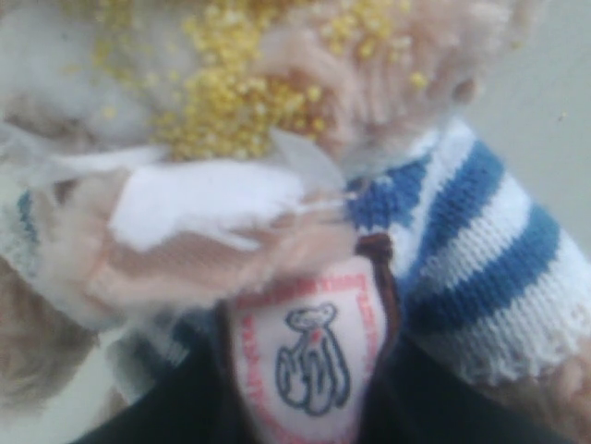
Along the viewing direction, how far away is the spot at pixel x=560, y=40? Roughly is fine.
About 19 centimeters
The spot at pixel x=584, y=163 to the spot at pixel x=560, y=129, how far? Roughly is fine.
About 2 centimeters
Calculate the distance from the spot at pixel x=553, y=96 to the spot at pixel x=560, y=40. Roughly is fine.
About 2 centimeters
Is the camera more than 40 centimeters away from the spot at pixel x=561, y=67? Return a boolean.
False
How far is the spot at pixel x=560, y=129 from me, looking through this camera? Roughly is fine.
About 20 centimeters
Tell me how far into the scene the spot at pixel x=548, y=108 sits, measured from the camera. Roughly is fine.
About 20 centimeters
